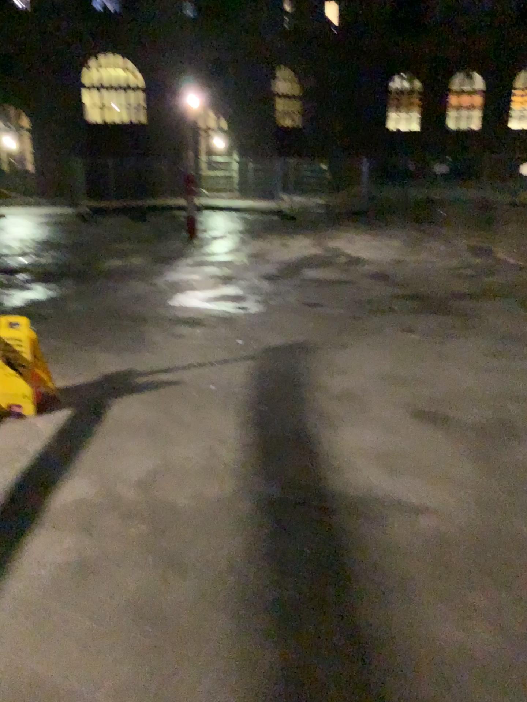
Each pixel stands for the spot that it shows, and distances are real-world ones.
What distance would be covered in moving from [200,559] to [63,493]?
0.91 metres

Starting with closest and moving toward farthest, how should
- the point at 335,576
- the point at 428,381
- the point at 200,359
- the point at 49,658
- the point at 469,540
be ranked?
the point at 49,658 → the point at 335,576 → the point at 469,540 → the point at 428,381 → the point at 200,359

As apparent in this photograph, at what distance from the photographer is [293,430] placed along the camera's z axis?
3621mm

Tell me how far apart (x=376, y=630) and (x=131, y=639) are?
0.88m

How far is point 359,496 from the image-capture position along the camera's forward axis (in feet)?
9.60

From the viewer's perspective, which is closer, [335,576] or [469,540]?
[335,576]

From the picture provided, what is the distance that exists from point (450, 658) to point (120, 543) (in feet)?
4.69

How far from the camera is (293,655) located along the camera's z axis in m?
2.02

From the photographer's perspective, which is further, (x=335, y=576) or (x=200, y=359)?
(x=200, y=359)

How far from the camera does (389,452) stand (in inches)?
131

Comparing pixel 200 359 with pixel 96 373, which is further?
pixel 200 359

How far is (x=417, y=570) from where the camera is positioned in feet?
7.93

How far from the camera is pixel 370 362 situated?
4859mm

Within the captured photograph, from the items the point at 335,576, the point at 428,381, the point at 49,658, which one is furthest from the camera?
the point at 428,381

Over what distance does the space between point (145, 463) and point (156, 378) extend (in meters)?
1.29

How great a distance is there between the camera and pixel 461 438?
11.4ft

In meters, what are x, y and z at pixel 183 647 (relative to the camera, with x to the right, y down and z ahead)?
(-0.28, 1.08, 2.06)

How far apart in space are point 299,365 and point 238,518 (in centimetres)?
217

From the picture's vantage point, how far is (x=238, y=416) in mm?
3822

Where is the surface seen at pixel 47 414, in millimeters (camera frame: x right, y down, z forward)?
(-1438, 472, 3883)

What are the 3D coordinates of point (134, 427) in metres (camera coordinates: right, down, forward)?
(-0.81, 0.53, 3.68)

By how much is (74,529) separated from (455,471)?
197 centimetres

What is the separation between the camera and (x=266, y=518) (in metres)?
2.77
